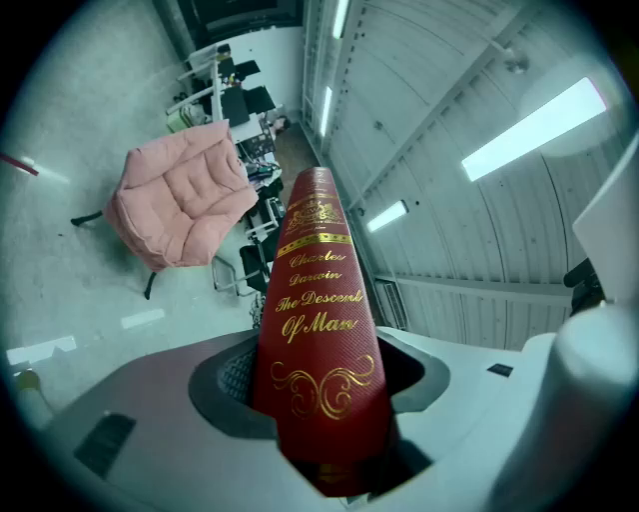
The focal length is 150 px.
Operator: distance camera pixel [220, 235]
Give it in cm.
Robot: 75.6 centimeters
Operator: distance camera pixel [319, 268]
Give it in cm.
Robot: 9.4 centimeters
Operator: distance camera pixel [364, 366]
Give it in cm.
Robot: 6.1 centimeters
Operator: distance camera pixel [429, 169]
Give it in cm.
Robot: 143.4 centimeters
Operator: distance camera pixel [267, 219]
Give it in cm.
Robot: 309.2 centimeters
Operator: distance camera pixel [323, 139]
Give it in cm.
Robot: 323.1 centimeters
